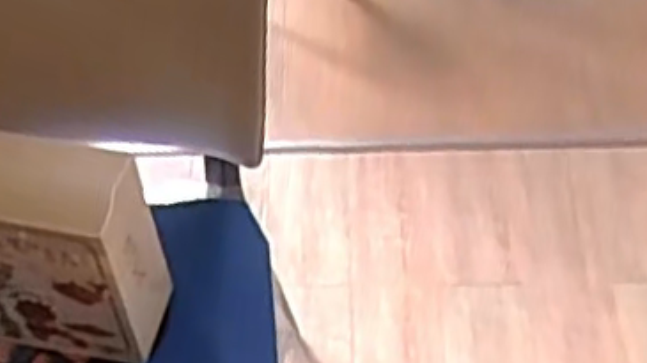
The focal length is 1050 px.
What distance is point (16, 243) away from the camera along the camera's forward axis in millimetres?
951

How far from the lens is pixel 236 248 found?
3.792 ft

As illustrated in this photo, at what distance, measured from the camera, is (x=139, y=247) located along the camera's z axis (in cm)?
101.9

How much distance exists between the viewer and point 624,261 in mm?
1684

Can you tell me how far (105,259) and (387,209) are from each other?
0.847 metres

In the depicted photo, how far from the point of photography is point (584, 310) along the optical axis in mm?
1643

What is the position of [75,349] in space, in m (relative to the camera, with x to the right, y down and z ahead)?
(-0.252, 0.172, 1.071)

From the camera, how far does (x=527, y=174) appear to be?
69.95 inches

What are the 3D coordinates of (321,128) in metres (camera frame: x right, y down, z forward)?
(-0.003, -0.101, 2.024)

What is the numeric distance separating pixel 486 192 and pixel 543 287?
0.626ft

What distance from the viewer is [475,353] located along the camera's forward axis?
1583 millimetres

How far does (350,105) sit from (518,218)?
44.1 centimetres

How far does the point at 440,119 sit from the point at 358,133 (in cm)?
16.6

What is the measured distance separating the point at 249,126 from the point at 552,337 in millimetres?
703

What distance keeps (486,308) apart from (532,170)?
28.6 cm

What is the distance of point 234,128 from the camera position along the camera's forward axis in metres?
1.163

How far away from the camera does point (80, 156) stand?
1.010 meters

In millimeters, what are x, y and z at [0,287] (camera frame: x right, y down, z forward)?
(-309, 102, 1010)
